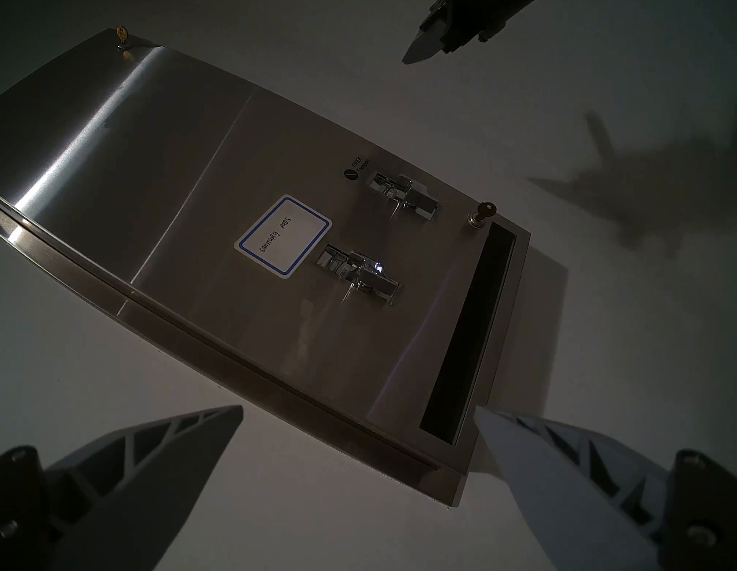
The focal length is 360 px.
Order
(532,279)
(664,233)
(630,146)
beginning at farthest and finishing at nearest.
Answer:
1. (664,233)
2. (630,146)
3. (532,279)

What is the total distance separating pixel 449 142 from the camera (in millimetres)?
589

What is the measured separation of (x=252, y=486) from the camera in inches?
10.64

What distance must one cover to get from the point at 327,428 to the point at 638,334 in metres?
0.49

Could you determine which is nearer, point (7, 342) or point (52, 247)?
point (7, 342)

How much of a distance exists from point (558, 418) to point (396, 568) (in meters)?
0.25

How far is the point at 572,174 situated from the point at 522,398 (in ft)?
1.51

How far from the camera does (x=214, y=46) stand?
56.5cm

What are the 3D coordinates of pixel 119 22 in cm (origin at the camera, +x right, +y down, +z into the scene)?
(-45.8, -50.1, 55.4)

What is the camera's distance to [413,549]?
28.0cm

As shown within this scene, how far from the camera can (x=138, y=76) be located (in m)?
0.40

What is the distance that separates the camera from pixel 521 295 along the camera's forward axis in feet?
1.53

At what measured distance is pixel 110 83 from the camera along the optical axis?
0.38m

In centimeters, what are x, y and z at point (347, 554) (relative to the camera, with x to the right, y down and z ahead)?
(-1.6, 22.3, 26.4)

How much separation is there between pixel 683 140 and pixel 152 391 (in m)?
0.79

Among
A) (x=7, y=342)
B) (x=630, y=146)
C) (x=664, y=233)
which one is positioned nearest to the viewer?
(x=7, y=342)

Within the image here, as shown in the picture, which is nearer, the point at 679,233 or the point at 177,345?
the point at 177,345

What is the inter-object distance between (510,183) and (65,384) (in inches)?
24.53

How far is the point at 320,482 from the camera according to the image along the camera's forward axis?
28.7cm

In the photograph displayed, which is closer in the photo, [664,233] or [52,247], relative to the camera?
[52,247]

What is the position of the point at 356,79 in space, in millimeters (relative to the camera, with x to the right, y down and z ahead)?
(-18, -358, 611)

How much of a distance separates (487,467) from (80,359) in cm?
37.7

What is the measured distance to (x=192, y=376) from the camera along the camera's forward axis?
265 millimetres
